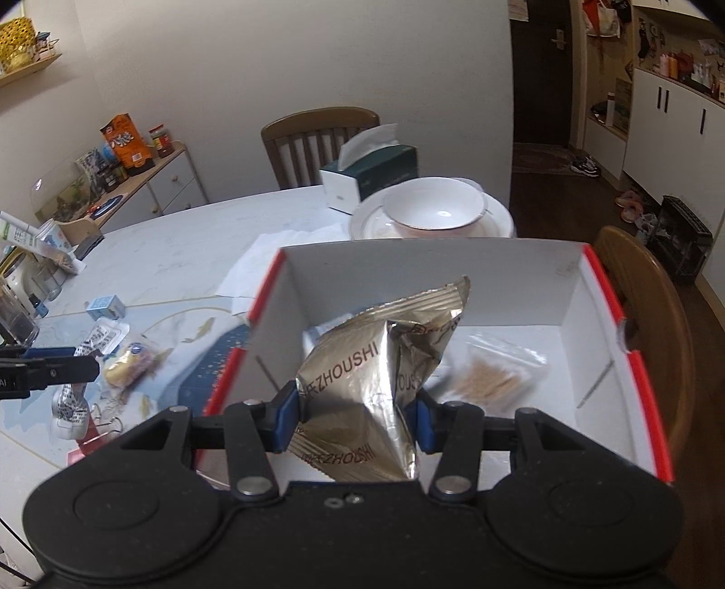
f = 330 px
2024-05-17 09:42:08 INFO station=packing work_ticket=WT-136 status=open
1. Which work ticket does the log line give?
WT-136
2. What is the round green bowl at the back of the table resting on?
The bowl is white, not green, and it seems to be resting on a white plate.
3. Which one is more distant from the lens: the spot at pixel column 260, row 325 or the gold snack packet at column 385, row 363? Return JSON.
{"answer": "spot at pixel column 260, row 325"}
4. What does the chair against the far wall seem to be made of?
It seems to be made of brown wood.
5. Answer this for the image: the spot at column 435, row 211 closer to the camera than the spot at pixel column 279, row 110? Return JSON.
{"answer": true}
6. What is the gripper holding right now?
It is holding a shiny gold packet between its blue-tipped jaws.
